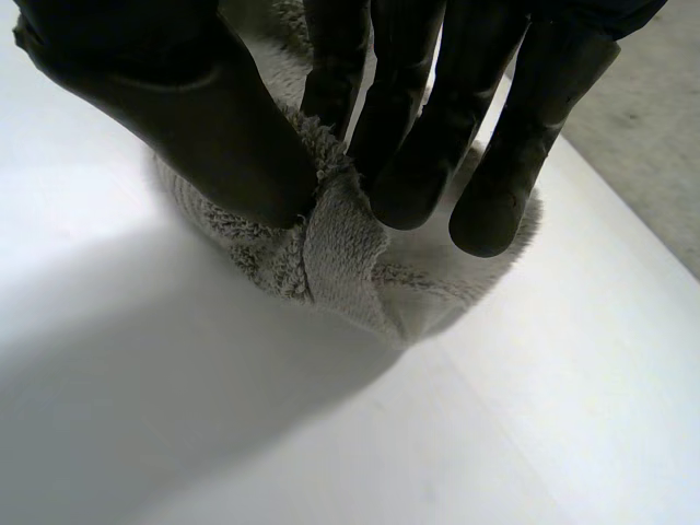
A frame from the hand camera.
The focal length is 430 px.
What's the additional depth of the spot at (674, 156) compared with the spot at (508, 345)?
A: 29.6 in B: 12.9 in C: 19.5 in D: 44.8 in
B: 12.9 in
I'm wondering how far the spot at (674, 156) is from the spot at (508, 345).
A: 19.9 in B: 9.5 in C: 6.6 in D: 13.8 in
A: 19.9 in
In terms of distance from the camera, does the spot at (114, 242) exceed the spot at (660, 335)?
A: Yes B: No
B: No
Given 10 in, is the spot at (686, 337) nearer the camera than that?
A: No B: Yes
A: No
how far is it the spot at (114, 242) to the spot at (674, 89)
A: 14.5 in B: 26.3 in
B: 26.3 in
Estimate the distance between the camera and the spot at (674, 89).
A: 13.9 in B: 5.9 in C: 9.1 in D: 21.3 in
D: 21.3 in
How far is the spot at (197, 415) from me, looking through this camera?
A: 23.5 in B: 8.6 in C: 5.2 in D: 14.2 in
C: 5.2 in
